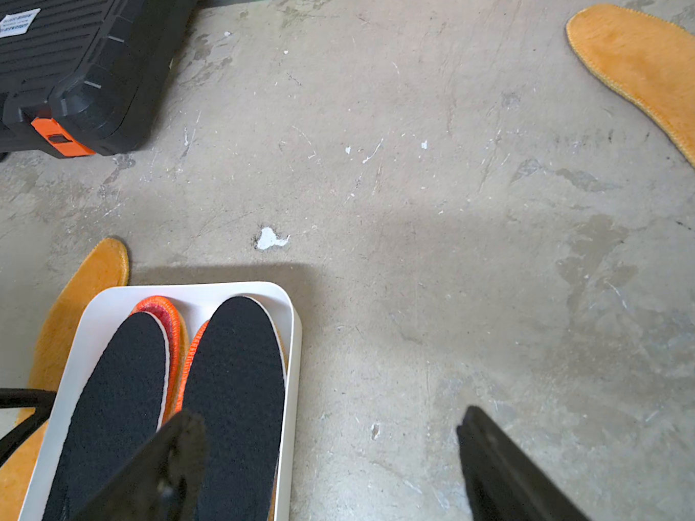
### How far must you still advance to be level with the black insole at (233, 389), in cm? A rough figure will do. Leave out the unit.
10

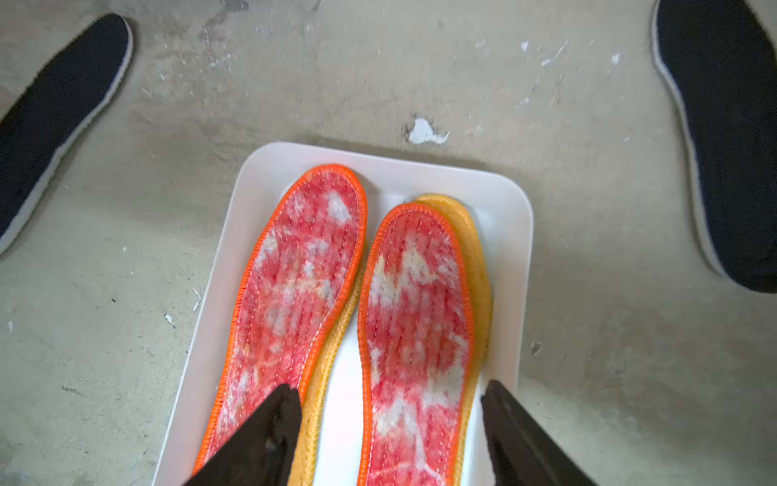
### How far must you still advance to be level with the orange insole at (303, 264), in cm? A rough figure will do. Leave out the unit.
9

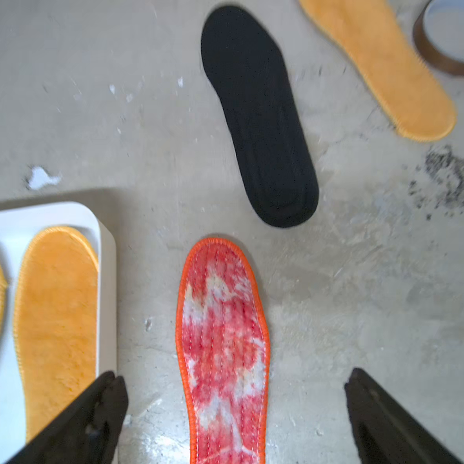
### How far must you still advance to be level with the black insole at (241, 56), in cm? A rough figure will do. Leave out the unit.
25

